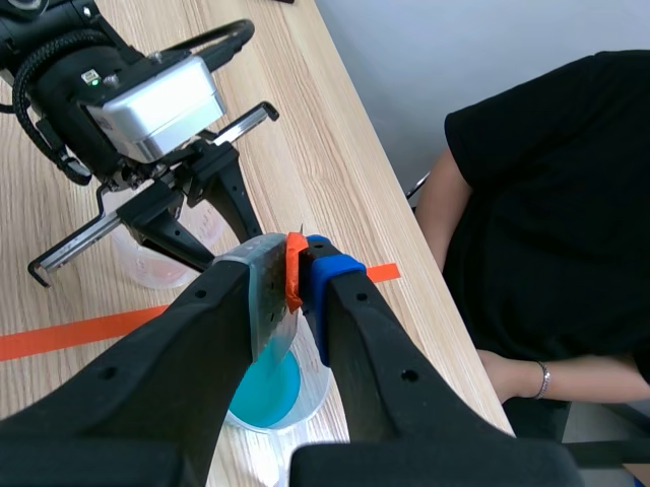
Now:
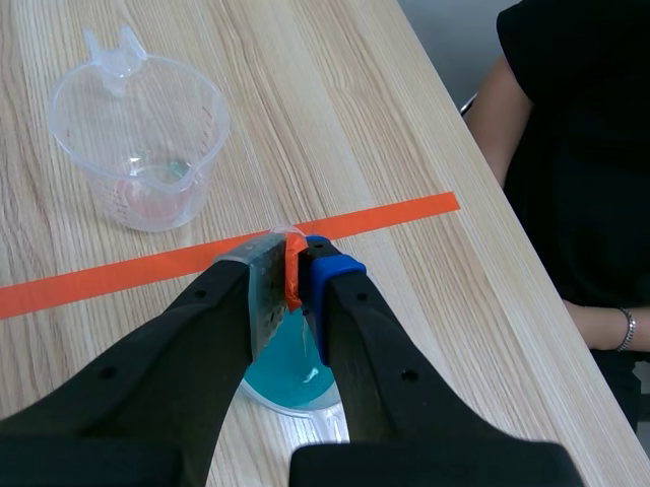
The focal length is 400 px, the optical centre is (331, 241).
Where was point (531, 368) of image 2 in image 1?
hidden
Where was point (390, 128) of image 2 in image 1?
[349, 209]
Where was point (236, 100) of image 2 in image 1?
hidden
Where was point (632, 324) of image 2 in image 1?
[547, 375]
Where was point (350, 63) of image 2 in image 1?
[321, 155]
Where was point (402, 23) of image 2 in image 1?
[365, 122]
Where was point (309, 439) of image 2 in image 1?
[268, 456]
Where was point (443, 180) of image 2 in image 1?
[388, 253]
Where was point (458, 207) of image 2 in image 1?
[399, 276]
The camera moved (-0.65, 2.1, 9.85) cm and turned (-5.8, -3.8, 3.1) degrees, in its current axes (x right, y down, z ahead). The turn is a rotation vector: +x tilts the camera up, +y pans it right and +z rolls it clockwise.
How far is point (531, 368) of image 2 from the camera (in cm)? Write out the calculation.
Same point in image 1: hidden, so can't triangulate
Depth ≈ 33.9 cm
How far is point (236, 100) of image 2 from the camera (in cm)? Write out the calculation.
Same point in image 1: hidden, so can't triangulate
Depth ≈ 35.5 cm
